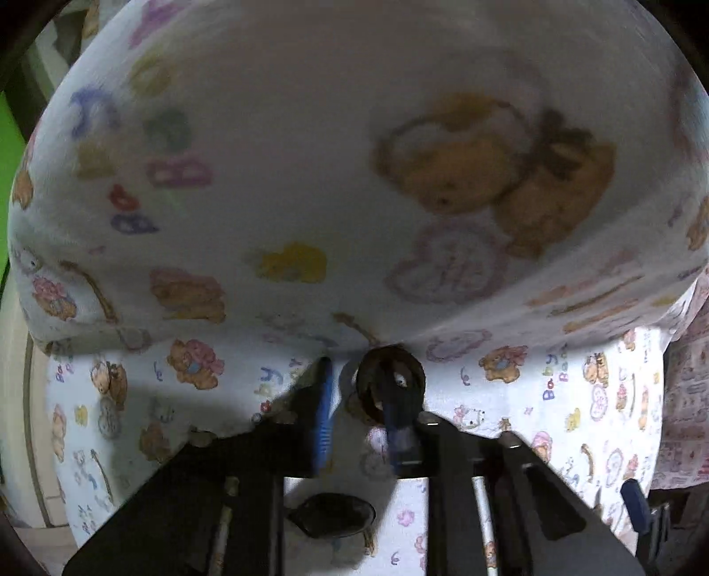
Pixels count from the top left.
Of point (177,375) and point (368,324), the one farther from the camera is point (177,375).
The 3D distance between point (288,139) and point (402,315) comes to 0.057 m.
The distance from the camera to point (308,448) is 0.071 m.
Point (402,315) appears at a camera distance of 0.073 m.
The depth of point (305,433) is 0.075 m.
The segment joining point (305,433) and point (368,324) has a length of 0.039 m.
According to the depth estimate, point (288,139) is 0.025 m from the camera.
